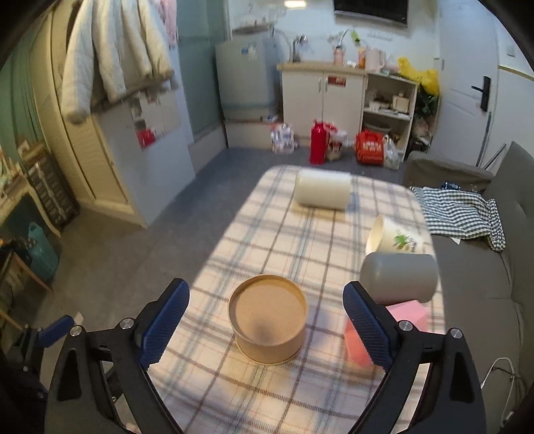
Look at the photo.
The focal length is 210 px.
Q: If the robot shifts sideways to the camera's right, does it go away from or toward the pink box at (412,313)?
A: toward
Q: If someone wrongly assumed the white cylinder at (323,194) and the brown paper cup were equally far from the camera, would they overestimate or underestimate how big the white cylinder at (323,194) is compared with the brown paper cup?
A: underestimate
Q: Suppose the picture is shown in a mirror. Does the pink box at (412,313) then appear on the right?
A: no
Q: Starting at the camera, which would the arm touch after the longer straight move, the brown paper cup or the white cylinder at (323,194)?
A: the white cylinder
